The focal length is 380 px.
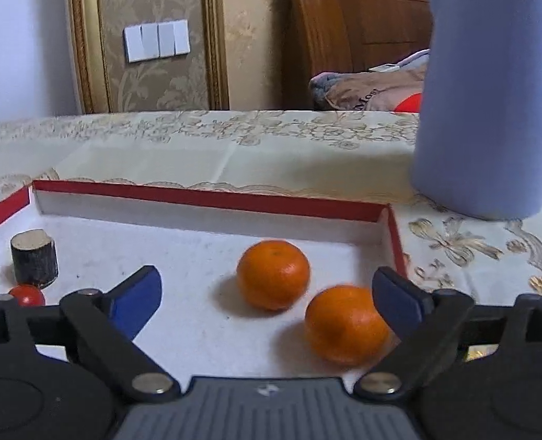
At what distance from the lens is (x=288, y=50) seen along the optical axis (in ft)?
3.74

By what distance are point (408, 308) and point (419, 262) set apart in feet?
0.57

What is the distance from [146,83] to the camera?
917 mm

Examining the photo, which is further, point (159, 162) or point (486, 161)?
point (159, 162)

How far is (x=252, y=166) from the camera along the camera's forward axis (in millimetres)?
411

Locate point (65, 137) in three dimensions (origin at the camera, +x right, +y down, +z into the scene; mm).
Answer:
(-312, -118, 524)

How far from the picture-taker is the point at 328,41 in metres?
1.10

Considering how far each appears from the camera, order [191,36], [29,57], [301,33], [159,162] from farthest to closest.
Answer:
[301,33] > [191,36] > [29,57] > [159,162]

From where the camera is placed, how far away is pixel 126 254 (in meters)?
0.28

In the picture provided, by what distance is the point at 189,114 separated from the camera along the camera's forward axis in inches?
22.86

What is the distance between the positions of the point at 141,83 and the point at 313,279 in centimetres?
83.9

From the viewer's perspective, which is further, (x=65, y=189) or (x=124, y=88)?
(x=124, y=88)

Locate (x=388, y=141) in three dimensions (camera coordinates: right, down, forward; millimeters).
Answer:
(148, -96, 466)

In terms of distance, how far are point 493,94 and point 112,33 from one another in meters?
0.85

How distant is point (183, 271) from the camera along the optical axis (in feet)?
0.85

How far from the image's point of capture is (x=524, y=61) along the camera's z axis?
246 millimetres

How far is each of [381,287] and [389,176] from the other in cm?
27.9

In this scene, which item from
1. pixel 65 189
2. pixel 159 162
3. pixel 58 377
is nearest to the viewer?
pixel 58 377

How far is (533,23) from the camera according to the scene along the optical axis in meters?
0.23

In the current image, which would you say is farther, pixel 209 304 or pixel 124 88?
pixel 124 88

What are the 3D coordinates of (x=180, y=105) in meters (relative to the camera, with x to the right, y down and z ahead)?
(-0.245, -0.306, 1.002)

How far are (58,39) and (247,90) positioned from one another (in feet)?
1.91

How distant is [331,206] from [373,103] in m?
0.76
